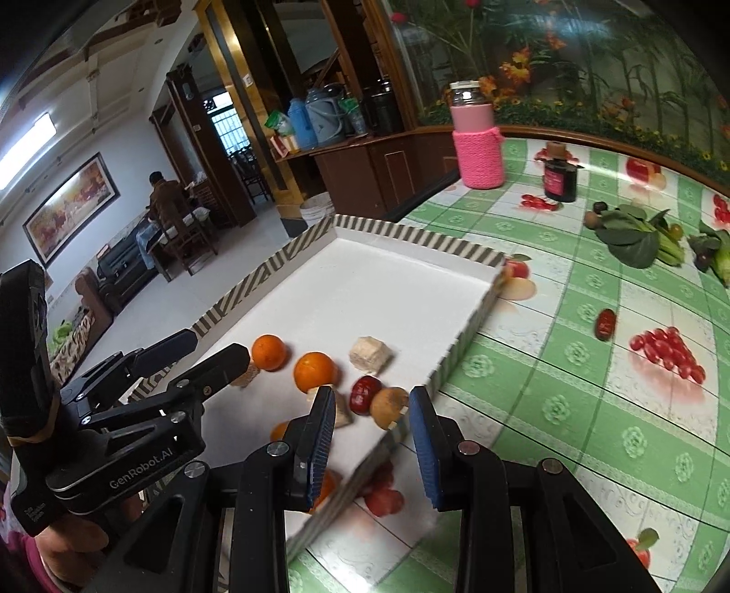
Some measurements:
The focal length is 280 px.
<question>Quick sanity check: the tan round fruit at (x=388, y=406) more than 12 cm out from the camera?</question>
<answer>yes</answer>
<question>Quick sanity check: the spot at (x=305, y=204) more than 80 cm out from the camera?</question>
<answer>yes</answer>
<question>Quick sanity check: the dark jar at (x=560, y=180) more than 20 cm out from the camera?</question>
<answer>yes</answer>
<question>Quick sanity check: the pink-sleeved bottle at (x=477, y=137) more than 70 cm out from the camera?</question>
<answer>no</answer>
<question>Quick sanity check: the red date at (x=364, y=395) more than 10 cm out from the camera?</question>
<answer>yes</answer>
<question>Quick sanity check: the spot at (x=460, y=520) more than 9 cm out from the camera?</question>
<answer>yes</answer>
